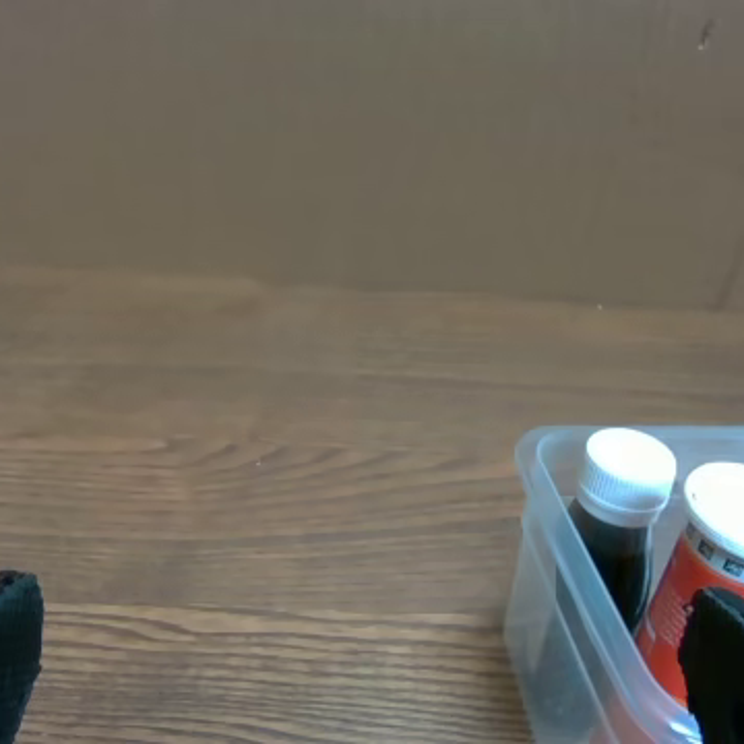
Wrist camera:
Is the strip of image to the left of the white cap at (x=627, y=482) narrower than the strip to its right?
no
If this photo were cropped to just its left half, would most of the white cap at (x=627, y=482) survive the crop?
no
